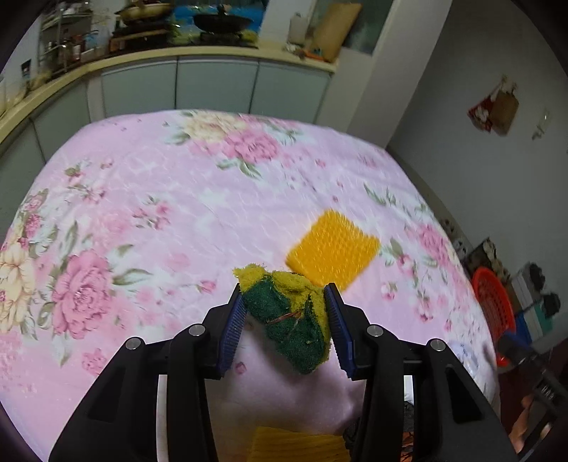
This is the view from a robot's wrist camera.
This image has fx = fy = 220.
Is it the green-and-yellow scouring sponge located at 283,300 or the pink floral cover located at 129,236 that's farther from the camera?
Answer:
pink floral cover
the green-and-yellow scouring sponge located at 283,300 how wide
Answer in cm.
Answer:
3.4
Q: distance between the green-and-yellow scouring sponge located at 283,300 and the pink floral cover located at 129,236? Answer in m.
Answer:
0.153
